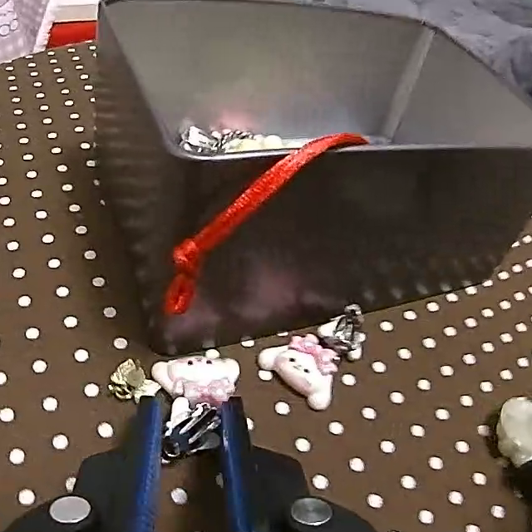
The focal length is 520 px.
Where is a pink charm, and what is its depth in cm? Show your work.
Position in the image: (301, 363)
Edges: (288, 386), (321, 345)
Size in the image = sqrt((321 - 288)**2 + (386 - 345)**2) = 53 px
Physical size ~ 1.5 cm
Distance from the camera = focal length * physical size / size in the image = 520 * 1.5 / 53 = 14.7 cm
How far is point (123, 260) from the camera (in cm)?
16.4
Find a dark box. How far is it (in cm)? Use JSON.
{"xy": [416, 214], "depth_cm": 12.7}
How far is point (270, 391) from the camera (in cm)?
14.0
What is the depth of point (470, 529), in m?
0.12
